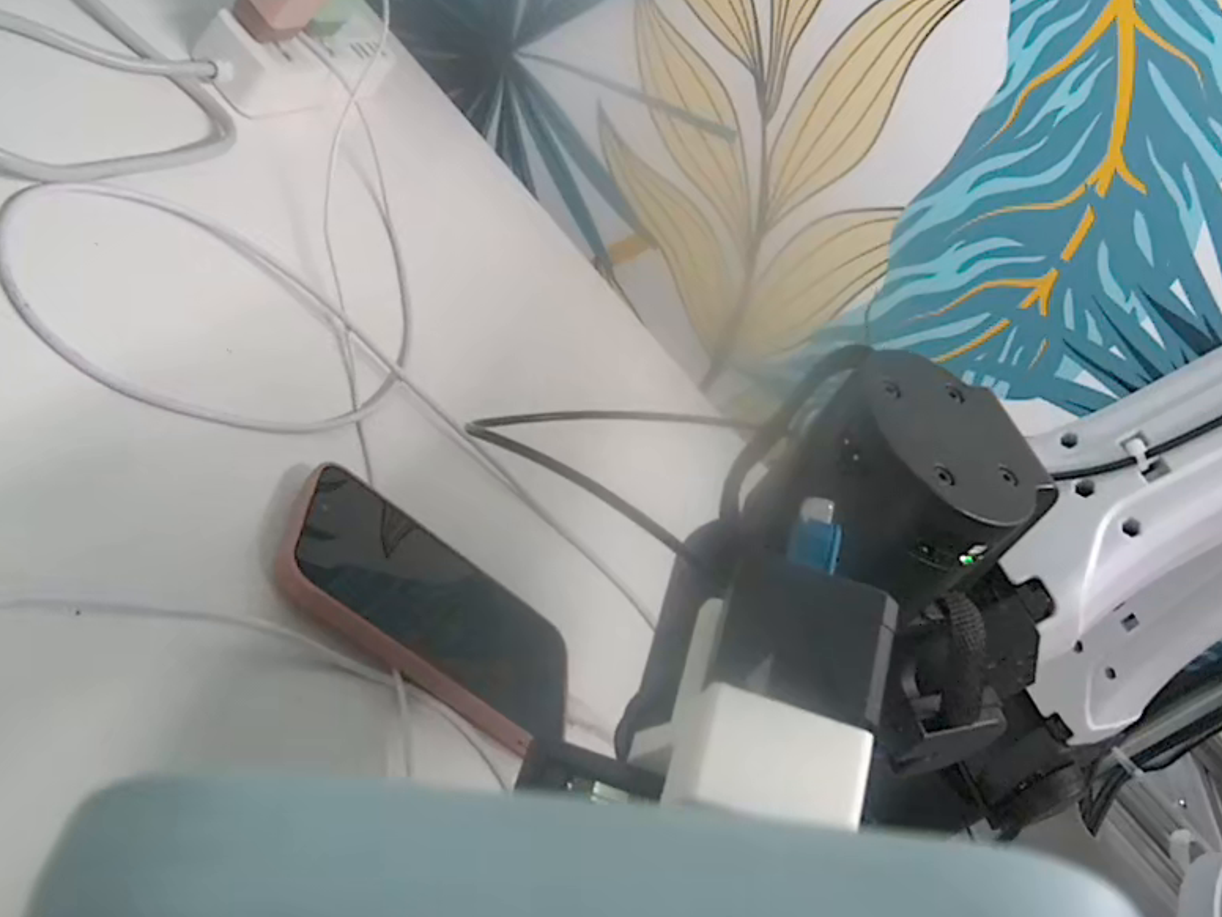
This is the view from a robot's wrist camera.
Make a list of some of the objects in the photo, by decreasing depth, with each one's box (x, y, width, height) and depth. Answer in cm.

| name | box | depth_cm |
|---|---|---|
| white power strip | [192, 8, 197, 112] | 60.8 |
| smartphone with pink case | [274, 465, 293, 290] | 44.6 |

